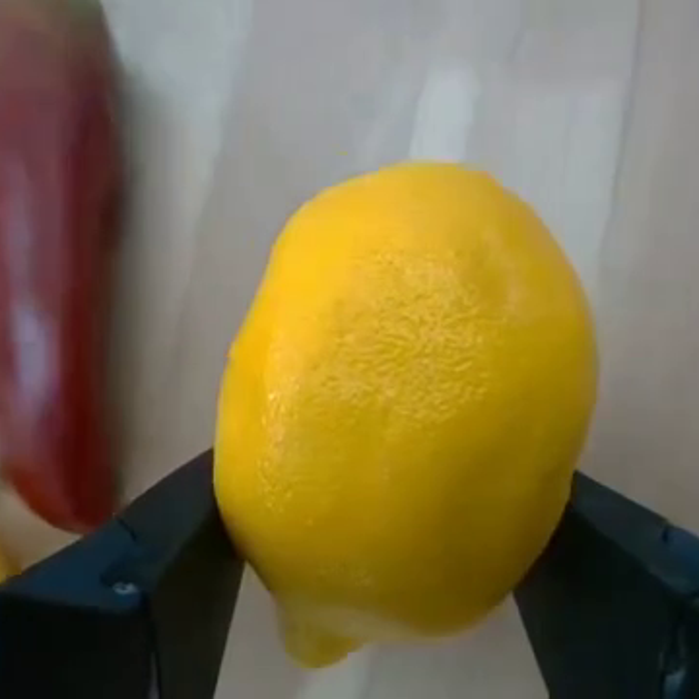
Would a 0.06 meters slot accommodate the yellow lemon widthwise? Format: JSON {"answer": true}
